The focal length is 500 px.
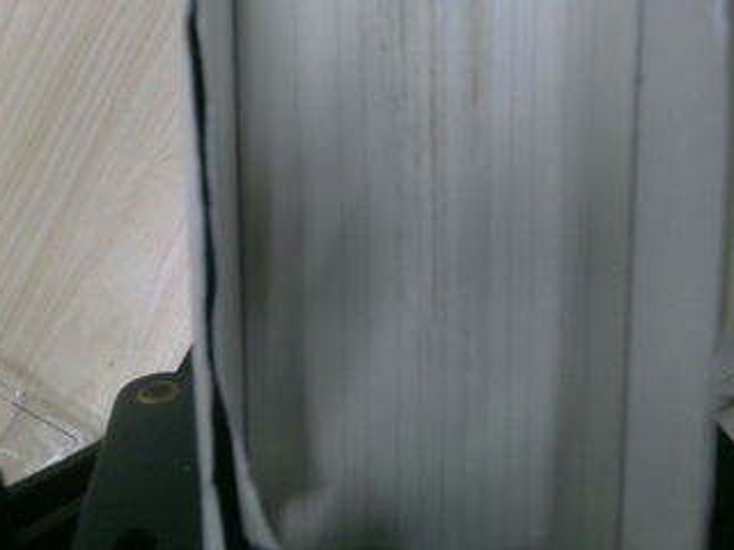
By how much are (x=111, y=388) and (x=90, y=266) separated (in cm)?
6.3

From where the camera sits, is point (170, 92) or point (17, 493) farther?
point (170, 92)

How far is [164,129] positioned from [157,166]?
1.9 centimetres

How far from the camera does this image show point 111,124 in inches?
9.37

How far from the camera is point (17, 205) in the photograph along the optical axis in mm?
236

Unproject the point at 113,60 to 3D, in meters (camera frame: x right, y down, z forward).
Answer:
(-0.126, -0.106, 0.237)

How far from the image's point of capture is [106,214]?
0.239m

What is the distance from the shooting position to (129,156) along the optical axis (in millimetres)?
239

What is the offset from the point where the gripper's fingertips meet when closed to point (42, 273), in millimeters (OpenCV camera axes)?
(-164, -8, 124)

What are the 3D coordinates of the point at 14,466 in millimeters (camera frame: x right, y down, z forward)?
(-181, 99, 241)

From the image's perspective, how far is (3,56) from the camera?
0.762 ft

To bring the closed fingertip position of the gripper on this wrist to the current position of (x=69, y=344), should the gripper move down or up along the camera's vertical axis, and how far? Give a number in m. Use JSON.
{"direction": "down", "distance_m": 0.028}

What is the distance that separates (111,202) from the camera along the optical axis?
23.9cm

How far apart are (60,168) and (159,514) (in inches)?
9.45

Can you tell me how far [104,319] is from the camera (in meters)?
0.242

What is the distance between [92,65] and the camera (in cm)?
23.6

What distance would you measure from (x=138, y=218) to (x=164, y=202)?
0.015 metres

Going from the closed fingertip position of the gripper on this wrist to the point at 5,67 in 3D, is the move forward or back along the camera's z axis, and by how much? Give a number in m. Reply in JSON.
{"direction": "forward", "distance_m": 0.119}

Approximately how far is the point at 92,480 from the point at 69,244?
221 millimetres

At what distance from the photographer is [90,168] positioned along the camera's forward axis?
0.781ft

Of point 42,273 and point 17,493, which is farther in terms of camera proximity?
point 42,273

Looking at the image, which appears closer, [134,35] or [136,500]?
[136,500]

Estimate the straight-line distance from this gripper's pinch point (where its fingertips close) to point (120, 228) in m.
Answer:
0.180

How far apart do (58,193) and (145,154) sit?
0.048 metres

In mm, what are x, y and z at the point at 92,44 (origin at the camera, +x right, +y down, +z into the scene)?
(-136, -114, 235)
